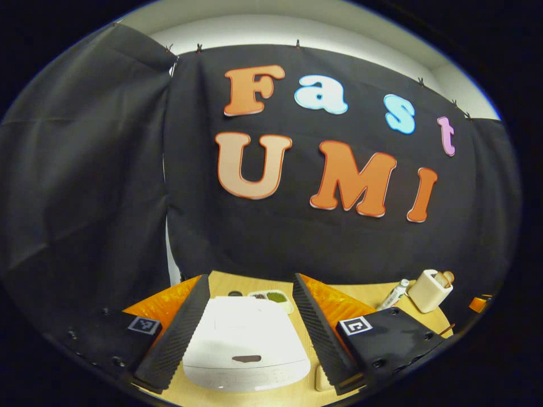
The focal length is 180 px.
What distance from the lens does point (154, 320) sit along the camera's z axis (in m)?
0.061

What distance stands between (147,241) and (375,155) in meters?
1.099

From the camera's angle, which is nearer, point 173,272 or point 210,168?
point 210,168

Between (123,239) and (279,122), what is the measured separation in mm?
826

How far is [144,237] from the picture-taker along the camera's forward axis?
0.674m

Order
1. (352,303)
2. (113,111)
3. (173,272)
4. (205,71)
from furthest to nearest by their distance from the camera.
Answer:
1. (173,272)
2. (205,71)
3. (113,111)
4. (352,303)

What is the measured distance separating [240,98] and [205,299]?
0.777m

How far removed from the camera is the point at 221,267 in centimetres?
86.6

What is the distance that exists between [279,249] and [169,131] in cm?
80.9

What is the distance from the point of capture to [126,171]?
527 mm

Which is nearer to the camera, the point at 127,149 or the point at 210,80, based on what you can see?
the point at 127,149

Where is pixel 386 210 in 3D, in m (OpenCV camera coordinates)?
(0.500, 0.030, 0.671)

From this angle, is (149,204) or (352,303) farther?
(149,204)

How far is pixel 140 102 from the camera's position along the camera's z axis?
1.623ft

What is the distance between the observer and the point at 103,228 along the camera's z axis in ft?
1.394

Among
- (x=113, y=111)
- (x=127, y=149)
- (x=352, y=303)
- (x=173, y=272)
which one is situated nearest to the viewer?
(x=352, y=303)

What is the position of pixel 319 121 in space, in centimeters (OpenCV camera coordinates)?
(19.3, -35.9, 62.0)

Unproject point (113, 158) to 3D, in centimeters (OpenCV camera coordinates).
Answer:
(-55.1, -18.7, 44.3)

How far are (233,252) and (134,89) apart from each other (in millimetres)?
967

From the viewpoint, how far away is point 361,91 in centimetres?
56.4

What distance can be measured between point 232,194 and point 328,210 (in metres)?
0.402

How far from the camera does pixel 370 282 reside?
761 mm

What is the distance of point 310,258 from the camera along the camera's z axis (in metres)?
0.766
